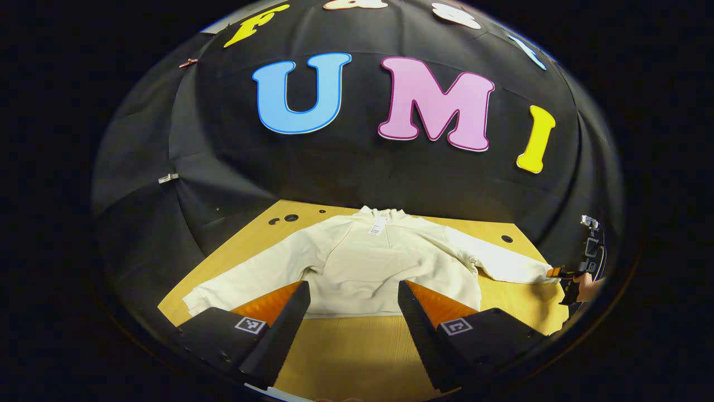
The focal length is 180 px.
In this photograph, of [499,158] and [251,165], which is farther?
[251,165]

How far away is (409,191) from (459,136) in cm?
27.9

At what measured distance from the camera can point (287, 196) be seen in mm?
735

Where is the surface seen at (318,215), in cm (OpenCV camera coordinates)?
(-14.8, 4.8, 69.4)

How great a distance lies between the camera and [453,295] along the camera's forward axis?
0.986ft

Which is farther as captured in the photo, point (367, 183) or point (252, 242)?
point (367, 183)

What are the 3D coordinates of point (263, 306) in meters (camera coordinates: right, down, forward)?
(-0.064, 0.079, 0.092)

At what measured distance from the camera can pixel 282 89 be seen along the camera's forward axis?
41.3 cm

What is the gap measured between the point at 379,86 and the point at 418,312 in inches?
21.26

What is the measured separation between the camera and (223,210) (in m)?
0.677

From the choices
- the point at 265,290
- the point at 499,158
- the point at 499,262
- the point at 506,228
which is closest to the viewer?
the point at 265,290

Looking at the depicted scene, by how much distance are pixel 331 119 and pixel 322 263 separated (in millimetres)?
457

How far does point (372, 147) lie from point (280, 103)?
345 mm

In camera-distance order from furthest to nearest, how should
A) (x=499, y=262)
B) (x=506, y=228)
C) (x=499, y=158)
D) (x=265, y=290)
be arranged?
1. (x=506, y=228)
2. (x=499, y=158)
3. (x=499, y=262)
4. (x=265, y=290)

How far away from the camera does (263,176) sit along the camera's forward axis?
0.671 m

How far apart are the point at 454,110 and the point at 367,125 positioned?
0.879 feet

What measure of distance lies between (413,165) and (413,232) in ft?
0.832

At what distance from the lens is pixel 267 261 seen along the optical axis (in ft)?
1.395

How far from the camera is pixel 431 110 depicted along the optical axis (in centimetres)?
40.1

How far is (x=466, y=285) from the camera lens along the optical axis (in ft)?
1.052

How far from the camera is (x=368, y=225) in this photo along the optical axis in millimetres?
628

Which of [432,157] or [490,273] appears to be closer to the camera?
[490,273]

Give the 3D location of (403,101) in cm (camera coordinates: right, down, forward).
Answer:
(12.8, -32.1, 40.1)
